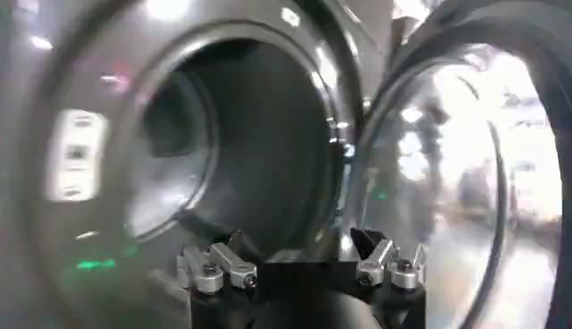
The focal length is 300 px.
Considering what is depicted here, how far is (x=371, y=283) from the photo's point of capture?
0.416 feet

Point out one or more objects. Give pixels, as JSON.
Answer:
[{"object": "door", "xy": [466, 180]}]
